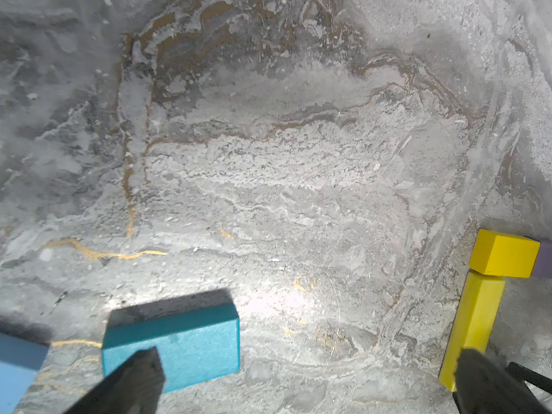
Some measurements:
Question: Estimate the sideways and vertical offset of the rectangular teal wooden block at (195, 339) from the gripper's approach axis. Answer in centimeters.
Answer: Move the gripper 5.4 cm to the left and 3.8 cm down.

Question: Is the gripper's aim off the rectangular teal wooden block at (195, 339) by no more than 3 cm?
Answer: No

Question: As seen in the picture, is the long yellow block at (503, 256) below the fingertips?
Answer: No.

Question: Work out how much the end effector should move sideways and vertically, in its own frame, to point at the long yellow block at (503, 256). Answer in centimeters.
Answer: To center the long yellow block at (503, 256) on the tool axis, the gripper moves 14.9 cm to the right and 6.0 cm down.

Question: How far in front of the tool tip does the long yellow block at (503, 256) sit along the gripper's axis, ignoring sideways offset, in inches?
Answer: Close to 5.1 in.

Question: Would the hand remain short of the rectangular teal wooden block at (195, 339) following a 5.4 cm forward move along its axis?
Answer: No

